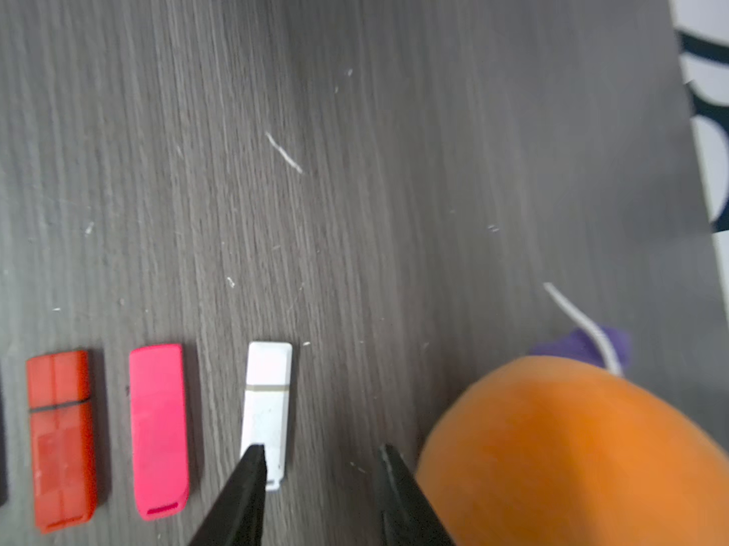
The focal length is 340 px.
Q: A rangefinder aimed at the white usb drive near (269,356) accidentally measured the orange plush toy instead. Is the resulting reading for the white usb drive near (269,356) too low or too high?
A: too low
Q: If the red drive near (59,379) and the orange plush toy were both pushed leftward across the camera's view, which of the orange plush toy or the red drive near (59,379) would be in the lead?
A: the red drive
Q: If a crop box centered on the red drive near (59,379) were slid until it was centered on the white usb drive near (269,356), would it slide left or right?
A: right
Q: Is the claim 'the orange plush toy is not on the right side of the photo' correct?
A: no
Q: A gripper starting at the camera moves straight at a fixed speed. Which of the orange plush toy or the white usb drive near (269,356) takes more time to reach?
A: the white usb drive
